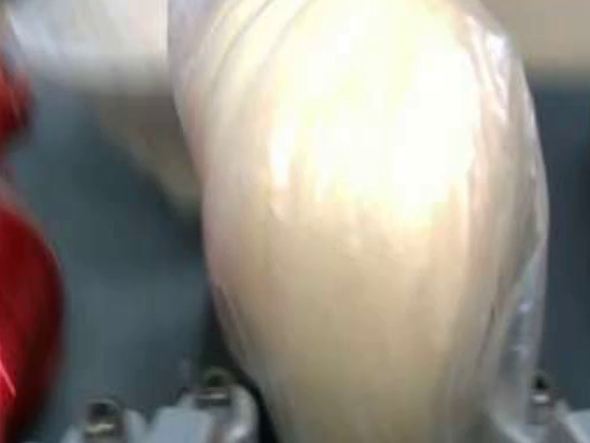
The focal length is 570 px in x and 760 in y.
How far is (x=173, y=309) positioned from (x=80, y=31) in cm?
11.5

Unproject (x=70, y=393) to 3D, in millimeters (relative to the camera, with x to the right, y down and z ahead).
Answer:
(-73, 42, 181)

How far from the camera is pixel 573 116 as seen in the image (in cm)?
31.5

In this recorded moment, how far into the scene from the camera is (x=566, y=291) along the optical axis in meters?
0.208

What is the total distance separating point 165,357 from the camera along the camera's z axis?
0.192 m

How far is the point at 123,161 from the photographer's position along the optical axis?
11.59 inches

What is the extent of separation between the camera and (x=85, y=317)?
208 millimetres

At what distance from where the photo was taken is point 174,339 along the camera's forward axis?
0.198 meters

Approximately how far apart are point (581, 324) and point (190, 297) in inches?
5.59

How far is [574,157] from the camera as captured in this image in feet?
0.923

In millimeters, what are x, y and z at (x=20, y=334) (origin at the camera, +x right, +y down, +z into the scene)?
(-78, 24, 158)

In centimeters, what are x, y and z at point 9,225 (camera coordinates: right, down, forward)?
(-8.6, 0.1, 16.9)

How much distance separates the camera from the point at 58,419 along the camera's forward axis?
6.81 inches

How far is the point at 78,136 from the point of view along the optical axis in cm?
31.9
